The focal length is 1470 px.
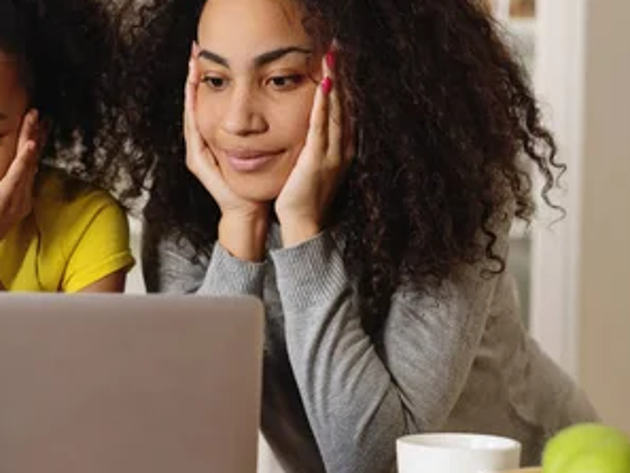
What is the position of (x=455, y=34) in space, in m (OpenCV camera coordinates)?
(0.15, -0.22, 1.63)

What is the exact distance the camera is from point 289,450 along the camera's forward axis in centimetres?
159

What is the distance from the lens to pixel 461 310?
1509mm

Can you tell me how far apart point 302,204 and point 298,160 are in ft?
0.20

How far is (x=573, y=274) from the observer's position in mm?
2722

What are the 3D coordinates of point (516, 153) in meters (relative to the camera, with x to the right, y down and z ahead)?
(0.23, -0.09, 1.72)

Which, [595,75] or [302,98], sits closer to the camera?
[302,98]

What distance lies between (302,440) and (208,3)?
488 millimetres

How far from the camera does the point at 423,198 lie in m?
1.57

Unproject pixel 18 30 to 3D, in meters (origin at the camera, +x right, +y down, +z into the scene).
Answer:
(-0.35, -0.25, 1.74)

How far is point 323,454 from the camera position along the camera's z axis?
140cm

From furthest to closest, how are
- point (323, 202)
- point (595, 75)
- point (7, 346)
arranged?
point (595, 75)
point (323, 202)
point (7, 346)

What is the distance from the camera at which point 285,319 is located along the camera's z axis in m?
1.48

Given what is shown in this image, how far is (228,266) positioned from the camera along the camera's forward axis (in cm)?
154

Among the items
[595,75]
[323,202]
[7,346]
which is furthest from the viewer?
[595,75]

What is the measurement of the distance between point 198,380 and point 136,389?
0.04 meters

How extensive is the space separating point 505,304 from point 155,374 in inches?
32.1

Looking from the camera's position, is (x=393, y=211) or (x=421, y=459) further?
(x=393, y=211)

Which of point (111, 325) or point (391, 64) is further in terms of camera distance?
point (391, 64)

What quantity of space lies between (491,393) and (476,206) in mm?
270

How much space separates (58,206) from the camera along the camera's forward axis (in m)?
1.76

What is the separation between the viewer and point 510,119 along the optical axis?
1.70 metres

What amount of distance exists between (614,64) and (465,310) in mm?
1644
